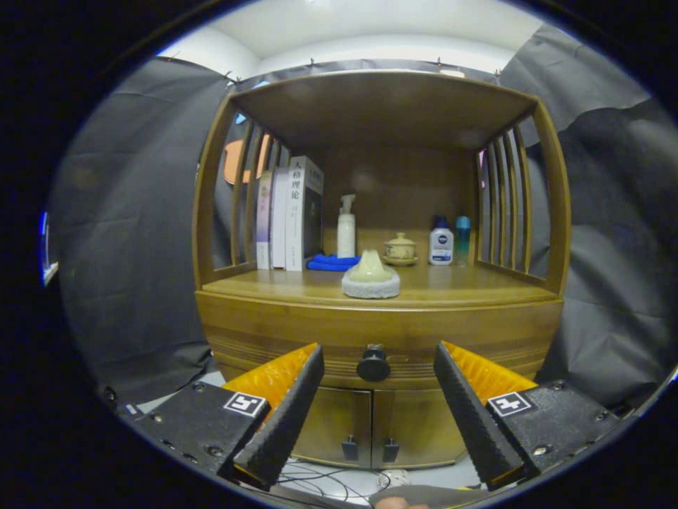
Point to the cabinet. If something is missing from the image, reply "none". (384, 425)
Find which of the spot at (394, 90) and the spot at (377, 334) lies farther from the camera. The spot at (394, 90).
What is the distance between the camera and the drawer knob in inches? If something is missing from the image, reply "none". 8.0 inches.
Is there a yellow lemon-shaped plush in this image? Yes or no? No.
